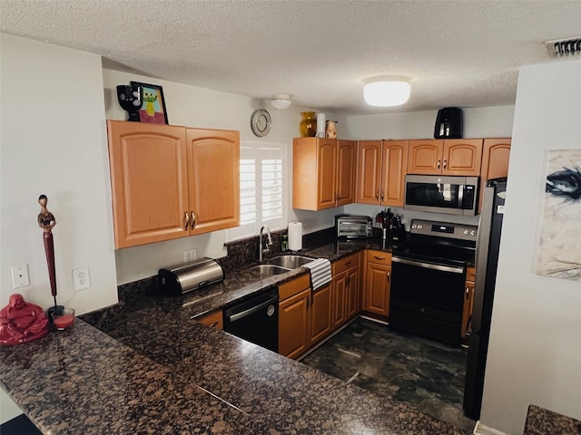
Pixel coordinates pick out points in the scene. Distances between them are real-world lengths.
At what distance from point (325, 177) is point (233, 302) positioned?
184cm

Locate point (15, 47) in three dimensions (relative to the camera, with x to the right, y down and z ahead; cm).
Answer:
(-122, -76, 162)

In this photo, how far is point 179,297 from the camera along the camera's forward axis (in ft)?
8.02

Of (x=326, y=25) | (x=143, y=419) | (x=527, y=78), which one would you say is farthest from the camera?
(x=527, y=78)

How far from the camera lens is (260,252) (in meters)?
3.38

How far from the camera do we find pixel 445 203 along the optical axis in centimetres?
371

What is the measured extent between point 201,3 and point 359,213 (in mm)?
3728

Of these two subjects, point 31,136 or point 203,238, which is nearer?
point 31,136

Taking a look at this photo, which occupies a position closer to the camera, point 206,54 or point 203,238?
point 206,54

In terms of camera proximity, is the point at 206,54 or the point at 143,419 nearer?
the point at 143,419

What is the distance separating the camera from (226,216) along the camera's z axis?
2562 mm

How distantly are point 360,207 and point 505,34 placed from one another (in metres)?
3.22

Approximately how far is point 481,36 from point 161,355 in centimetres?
201

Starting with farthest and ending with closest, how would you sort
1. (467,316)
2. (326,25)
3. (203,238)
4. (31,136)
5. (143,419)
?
(467,316)
(203,238)
(31,136)
(326,25)
(143,419)

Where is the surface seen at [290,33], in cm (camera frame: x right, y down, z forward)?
(0, -77, 152)

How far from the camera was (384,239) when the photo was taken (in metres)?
4.28

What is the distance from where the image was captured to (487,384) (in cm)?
237

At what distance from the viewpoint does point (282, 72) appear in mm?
2193

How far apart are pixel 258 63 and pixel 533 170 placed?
65.2 inches

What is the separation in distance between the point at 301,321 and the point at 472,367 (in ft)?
4.40

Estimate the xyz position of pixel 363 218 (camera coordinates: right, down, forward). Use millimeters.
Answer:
(879, 16, 4375)

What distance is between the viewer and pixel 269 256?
11.6ft

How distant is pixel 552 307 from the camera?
6.79 ft
